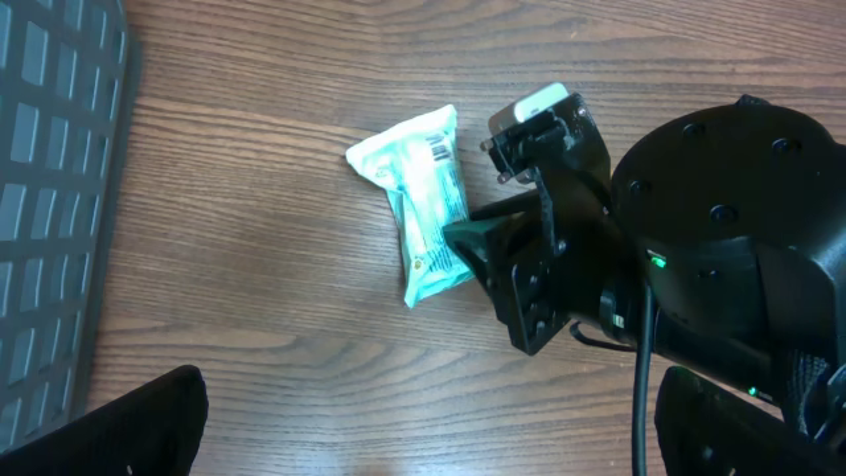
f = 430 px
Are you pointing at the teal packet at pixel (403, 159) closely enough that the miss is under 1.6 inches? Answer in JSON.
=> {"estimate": true}
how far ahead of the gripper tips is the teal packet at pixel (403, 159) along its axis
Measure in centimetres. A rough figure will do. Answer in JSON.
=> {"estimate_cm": 23}
